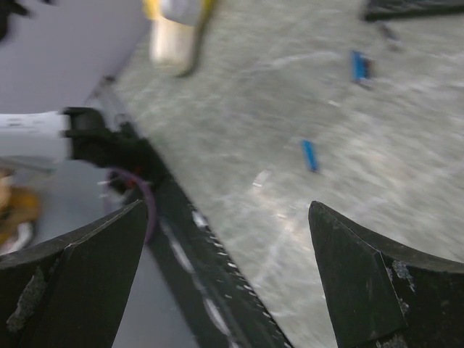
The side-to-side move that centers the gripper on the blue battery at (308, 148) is 9.9 centimeters right.
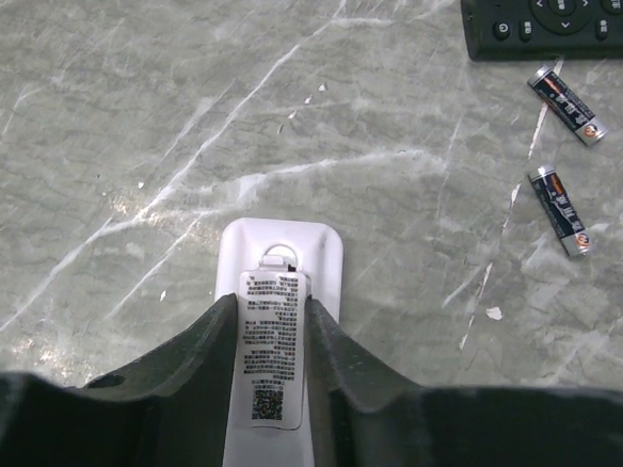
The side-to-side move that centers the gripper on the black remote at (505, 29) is 10.2 centimeters right.
